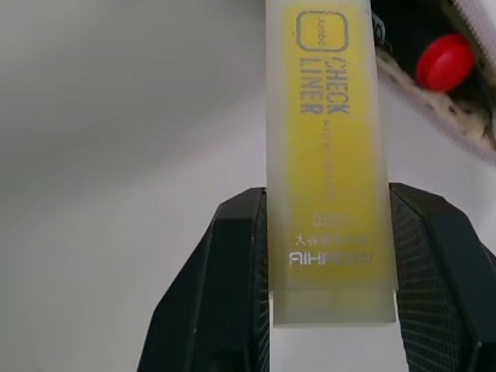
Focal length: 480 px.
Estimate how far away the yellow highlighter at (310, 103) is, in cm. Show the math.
Physical size ≈ 2.3 cm
Endpoints: (267, 104), (377, 102)
Apparent size = sqrt((377 - 267)^2 + (104 - 102)^2) = 110 px
Distance from the camera = focal length * physical size / apparent size = 480 * 2.3 / 110 = 10.0 cm
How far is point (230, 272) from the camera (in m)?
0.068
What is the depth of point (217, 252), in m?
0.072
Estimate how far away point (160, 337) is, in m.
0.062
